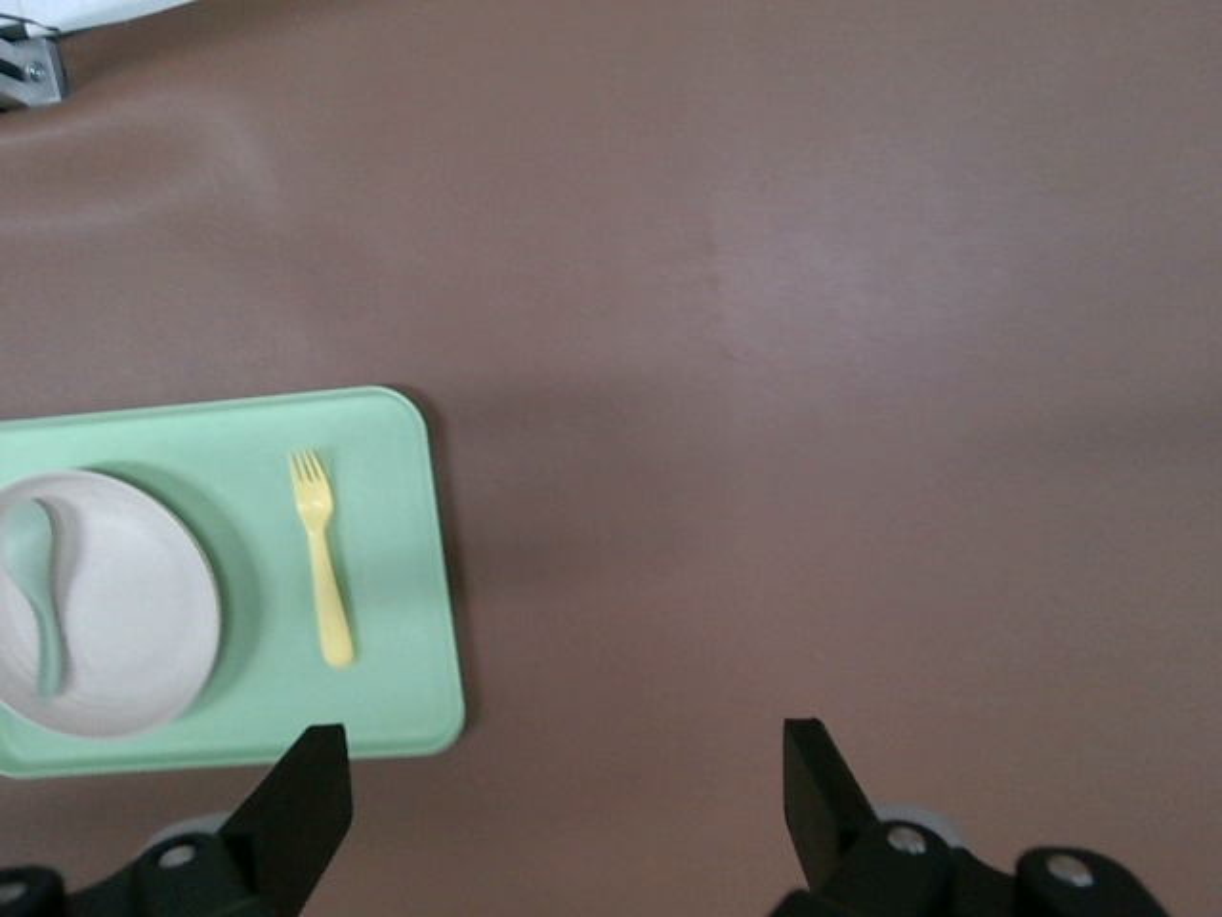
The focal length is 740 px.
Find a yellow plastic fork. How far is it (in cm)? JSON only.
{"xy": [312, 488], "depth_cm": 51.2}
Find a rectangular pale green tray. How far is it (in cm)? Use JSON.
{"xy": [210, 459], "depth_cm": 51.5}
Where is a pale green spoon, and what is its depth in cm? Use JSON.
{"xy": [27, 533], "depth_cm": 50.6}
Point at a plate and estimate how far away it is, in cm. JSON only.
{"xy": [138, 602], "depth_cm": 53.2}
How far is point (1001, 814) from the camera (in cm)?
52.3
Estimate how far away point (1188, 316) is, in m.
0.463
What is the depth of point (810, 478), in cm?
49.4
